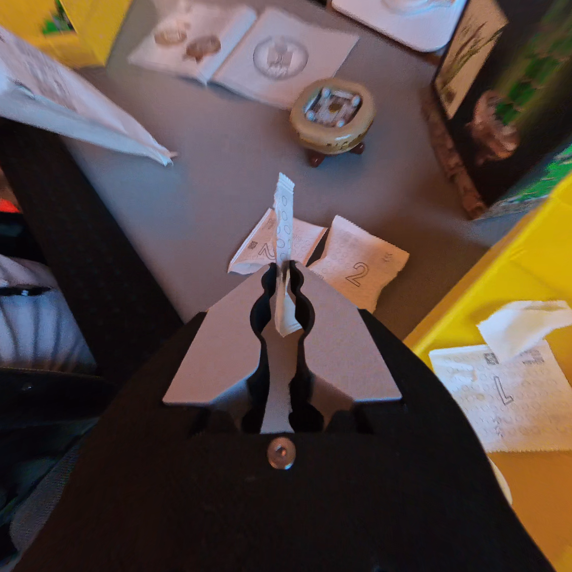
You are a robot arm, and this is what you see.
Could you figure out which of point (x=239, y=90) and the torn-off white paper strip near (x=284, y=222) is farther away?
Point (x=239, y=90).
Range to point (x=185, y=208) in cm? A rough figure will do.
About 34 cm.
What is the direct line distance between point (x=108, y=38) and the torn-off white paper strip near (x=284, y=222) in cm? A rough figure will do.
About 64 cm.
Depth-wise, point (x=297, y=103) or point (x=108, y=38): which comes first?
Point (x=297, y=103).
